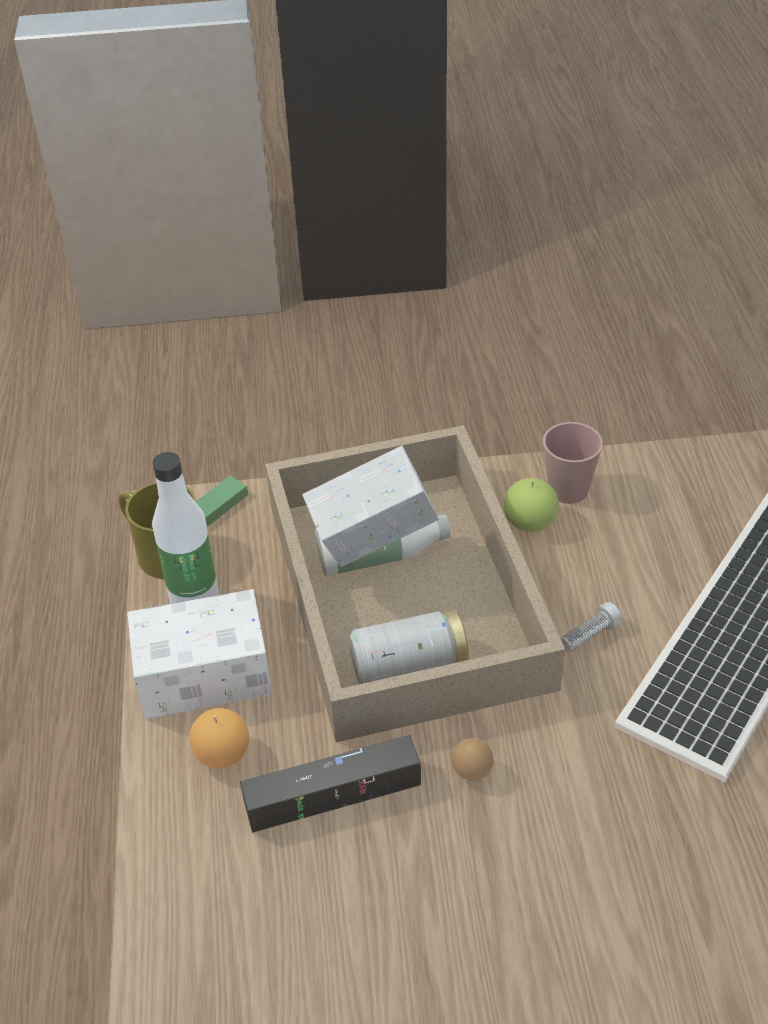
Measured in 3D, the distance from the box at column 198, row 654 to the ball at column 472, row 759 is 32 cm.
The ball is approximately 4 cm in width.
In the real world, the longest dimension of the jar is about 13 cm.
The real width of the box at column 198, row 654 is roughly 14 cm.
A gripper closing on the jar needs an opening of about 6 cm.
